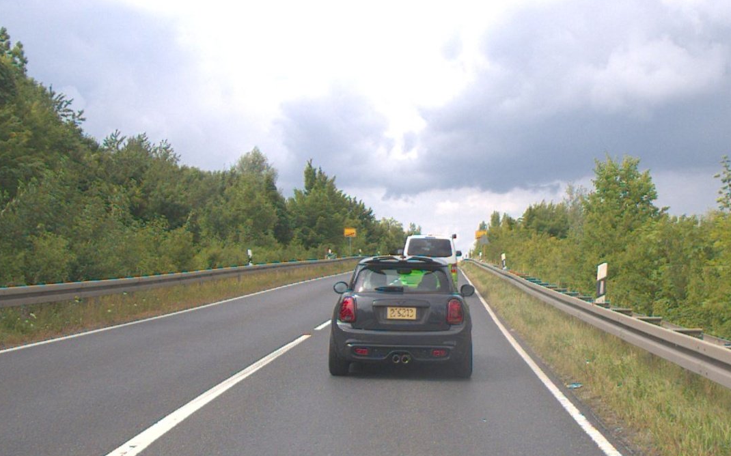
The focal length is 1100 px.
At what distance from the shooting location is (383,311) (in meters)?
12.7

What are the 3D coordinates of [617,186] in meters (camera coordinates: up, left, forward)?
(1.19, -7.65, 33.20)

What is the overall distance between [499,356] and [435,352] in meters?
3.81

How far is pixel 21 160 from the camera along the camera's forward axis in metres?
39.3

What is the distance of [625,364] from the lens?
12.6 meters

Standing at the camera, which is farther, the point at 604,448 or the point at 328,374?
the point at 328,374

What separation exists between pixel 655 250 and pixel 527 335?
3419 millimetres

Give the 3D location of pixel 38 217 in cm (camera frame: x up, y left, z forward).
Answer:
(24, 779, 2666)

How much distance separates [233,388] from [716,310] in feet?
25.7

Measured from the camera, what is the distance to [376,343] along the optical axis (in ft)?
41.5

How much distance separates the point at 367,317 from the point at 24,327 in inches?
294

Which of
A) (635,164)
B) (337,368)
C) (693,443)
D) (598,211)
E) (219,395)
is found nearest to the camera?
(693,443)

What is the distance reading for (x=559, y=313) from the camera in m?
22.3

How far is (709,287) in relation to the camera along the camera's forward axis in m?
17.9

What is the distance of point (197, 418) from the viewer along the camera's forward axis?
9795 mm

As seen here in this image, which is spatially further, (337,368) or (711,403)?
(337,368)

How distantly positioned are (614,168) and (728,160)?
47.2 feet

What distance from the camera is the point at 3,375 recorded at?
1302cm

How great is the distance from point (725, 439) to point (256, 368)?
23.2ft

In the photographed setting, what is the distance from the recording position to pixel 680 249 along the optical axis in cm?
2041

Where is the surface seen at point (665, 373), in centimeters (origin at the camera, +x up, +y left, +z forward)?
(-155, -333, 1210)

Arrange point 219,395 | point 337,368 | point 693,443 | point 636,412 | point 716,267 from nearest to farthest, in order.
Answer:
point 693,443, point 636,412, point 219,395, point 337,368, point 716,267

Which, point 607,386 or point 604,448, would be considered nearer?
point 604,448
